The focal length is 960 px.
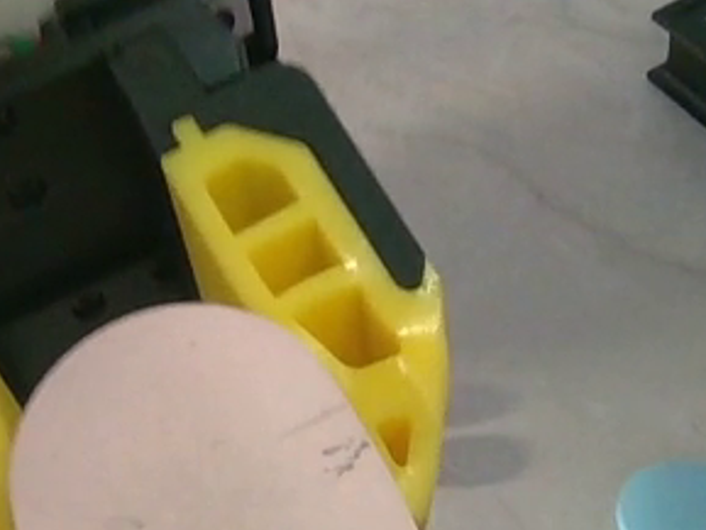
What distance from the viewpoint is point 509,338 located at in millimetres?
448

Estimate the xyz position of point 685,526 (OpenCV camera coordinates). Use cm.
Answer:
(11.8, 9.5, 36.2)

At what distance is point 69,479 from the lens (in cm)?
10.2

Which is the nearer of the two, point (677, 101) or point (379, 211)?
point (379, 211)

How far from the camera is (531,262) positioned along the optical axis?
0.470 m

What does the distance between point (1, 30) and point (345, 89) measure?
16.62 inches

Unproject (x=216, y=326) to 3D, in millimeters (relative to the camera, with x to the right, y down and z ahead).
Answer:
(-16, 7, 112)

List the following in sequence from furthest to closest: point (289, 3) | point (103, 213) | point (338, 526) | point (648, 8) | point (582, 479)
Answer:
point (289, 3) → point (648, 8) → point (582, 479) → point (103, 213) → point (338, 526)

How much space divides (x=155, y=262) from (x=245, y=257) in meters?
0.052

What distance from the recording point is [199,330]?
0.367 ft

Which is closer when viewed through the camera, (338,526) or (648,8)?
(338,526)

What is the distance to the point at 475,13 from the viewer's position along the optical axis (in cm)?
58.3

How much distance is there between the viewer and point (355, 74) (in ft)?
1.869

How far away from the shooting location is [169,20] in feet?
0.478

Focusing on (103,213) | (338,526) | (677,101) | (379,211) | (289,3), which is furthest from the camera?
(289,3)

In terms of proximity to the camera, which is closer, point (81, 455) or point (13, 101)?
point (81, 455)

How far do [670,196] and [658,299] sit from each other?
2.36 inches

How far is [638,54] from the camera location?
1.767 feet

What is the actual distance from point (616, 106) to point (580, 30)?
6.3 centimetres

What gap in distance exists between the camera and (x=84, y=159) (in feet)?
0.501

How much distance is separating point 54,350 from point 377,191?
71 millimetres

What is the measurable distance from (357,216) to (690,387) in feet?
1.070

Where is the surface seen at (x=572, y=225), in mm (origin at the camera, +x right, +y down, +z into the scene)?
(104, -19, 479)
